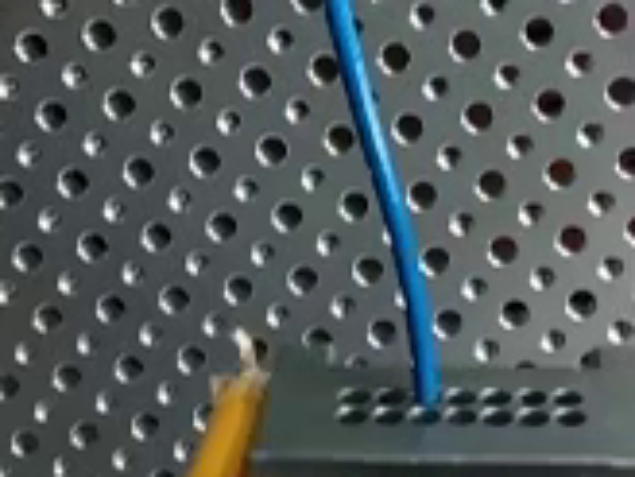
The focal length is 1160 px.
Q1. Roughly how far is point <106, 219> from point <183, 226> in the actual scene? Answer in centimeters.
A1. 2.3 cm

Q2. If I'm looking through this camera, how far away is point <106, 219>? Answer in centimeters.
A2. 35.2 cm

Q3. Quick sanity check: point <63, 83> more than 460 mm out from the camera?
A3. nope

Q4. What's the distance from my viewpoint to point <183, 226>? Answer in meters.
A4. 0.348 m

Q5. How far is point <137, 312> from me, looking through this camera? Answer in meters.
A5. 0.360 m

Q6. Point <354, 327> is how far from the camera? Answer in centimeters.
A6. 34.9 cm

